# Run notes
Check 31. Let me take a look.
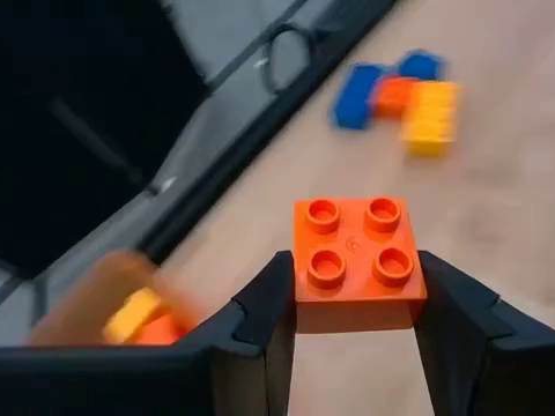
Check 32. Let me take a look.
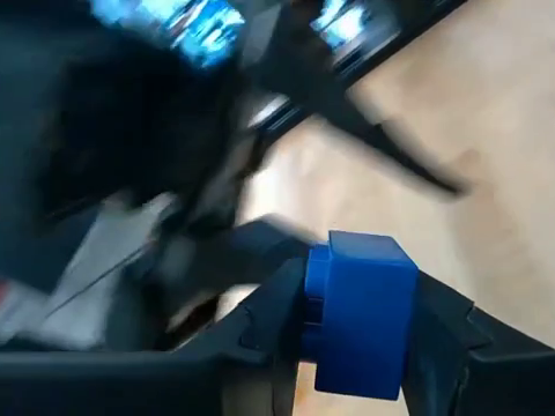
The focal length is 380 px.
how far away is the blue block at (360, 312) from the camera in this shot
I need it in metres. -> 0.08
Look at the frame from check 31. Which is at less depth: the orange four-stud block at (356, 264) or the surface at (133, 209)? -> orange four-stud block at (356, 264)
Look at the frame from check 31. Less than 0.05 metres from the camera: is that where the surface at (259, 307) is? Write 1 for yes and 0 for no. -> 0
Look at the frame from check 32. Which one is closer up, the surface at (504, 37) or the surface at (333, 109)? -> surface at (333, 109)
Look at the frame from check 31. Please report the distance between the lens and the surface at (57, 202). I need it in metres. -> 1.30
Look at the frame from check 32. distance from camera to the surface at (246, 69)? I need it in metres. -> 0.12
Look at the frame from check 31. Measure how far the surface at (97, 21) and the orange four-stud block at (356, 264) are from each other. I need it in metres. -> 1.32
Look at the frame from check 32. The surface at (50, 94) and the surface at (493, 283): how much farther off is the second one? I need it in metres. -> 0.15
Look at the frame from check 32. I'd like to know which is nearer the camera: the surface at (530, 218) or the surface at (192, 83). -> surface at (192, 83)
